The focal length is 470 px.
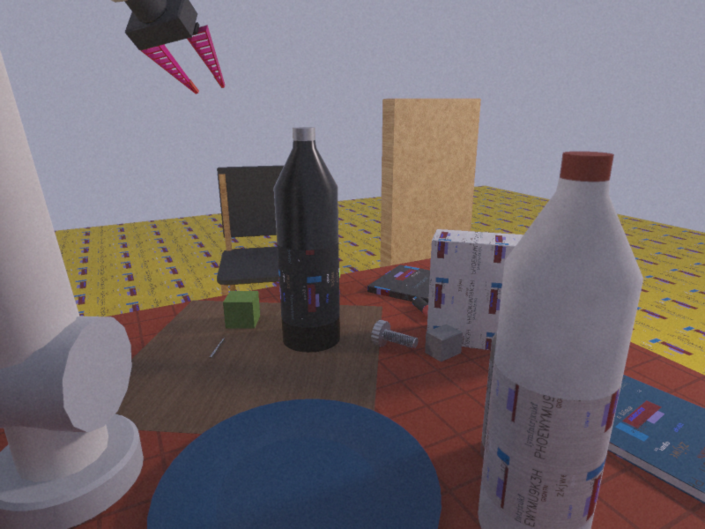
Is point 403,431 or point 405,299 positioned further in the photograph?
point 405,299

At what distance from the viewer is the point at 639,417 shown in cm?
52.1

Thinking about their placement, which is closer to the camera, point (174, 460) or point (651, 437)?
point (174, 460)

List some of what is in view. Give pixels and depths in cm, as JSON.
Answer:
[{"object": "bottle", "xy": [307, 248], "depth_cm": 63.1}, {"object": "block", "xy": [443, 342], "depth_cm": 64.6}, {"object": "bolt", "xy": [387, 335], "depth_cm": 68.4}]

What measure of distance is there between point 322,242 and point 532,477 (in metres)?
0.39

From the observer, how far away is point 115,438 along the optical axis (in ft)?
1.50

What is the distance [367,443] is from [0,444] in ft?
1.28

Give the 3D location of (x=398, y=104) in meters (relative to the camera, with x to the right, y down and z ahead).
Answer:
(0.201, -0.693, 2.039)

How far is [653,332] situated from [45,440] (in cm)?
271.2

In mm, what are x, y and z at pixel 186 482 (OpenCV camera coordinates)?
(-153, 201, 435)

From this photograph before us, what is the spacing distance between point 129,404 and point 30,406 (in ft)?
0.69

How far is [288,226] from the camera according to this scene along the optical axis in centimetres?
62.6

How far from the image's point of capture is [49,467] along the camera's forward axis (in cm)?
40.3

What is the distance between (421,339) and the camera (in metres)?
0.72

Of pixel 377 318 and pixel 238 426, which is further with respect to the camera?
pixel 377 318

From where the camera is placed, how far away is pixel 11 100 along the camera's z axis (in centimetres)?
33.1

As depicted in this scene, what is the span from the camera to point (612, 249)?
0.961 feet

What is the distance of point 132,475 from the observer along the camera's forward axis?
0.44 m
